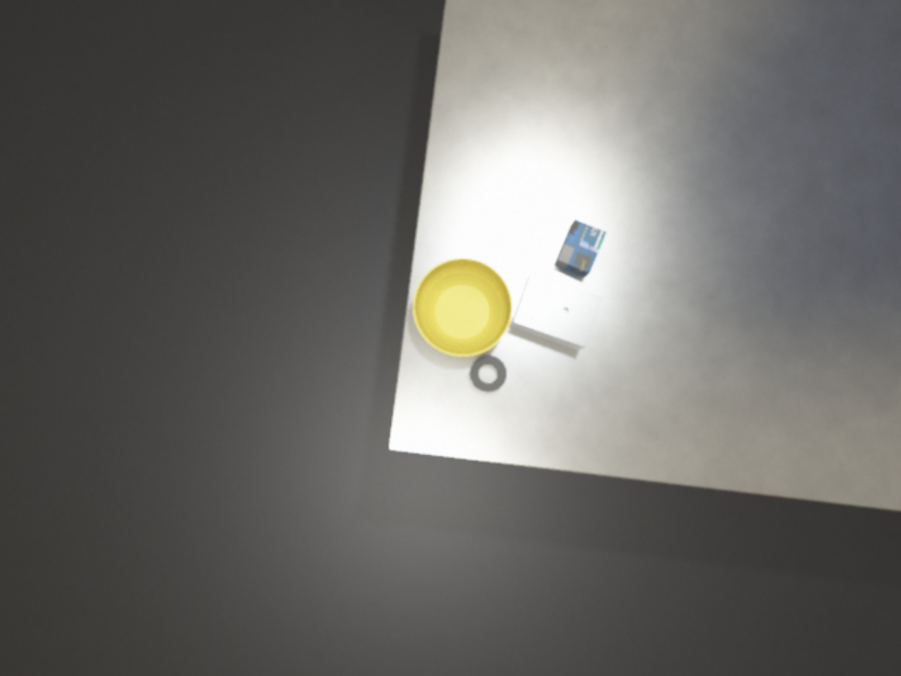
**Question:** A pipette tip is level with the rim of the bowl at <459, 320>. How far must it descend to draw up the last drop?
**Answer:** 6 cm

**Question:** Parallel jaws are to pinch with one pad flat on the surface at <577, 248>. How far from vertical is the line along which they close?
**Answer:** 0°

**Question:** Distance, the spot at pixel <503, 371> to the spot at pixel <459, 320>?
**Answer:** 11 cm

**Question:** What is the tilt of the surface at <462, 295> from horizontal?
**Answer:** 0°

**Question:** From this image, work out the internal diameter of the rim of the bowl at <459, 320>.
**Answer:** 16 cm

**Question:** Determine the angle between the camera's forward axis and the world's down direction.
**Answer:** 6°

